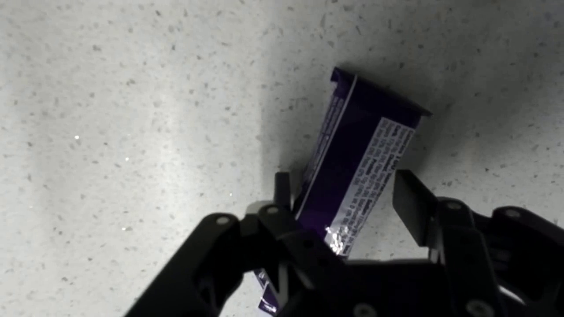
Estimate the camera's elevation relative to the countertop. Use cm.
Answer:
15.9
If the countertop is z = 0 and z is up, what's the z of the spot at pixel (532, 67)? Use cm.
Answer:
0.0
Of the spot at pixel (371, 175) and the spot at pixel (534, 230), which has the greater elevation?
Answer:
spot at pixel (534, 230)
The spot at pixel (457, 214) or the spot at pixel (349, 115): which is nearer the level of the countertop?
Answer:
spot at pixel (349, 115)
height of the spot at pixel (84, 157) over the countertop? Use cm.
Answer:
0.0
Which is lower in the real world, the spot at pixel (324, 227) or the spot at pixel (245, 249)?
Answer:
spot at pixel (324, 227)
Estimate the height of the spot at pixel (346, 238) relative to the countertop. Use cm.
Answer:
2.2
